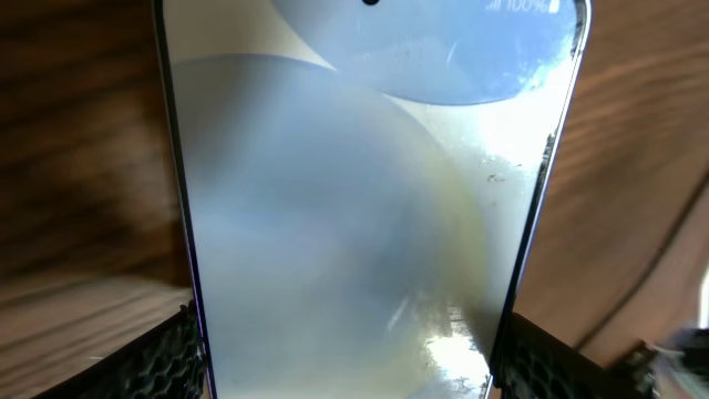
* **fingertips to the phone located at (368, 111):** 5.7 cm
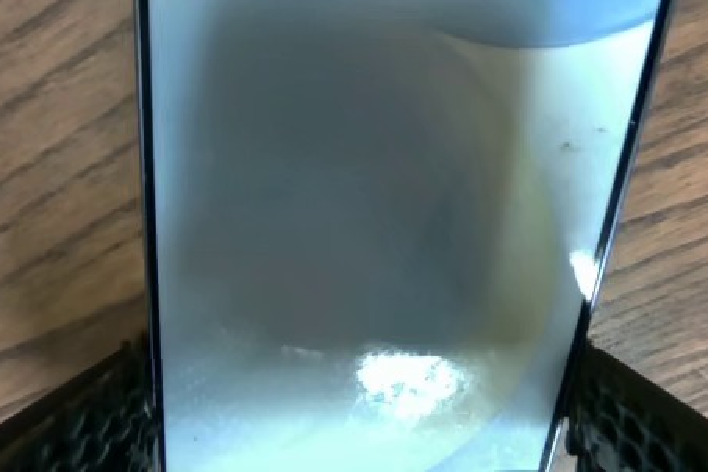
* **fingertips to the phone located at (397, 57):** 5.7 cm
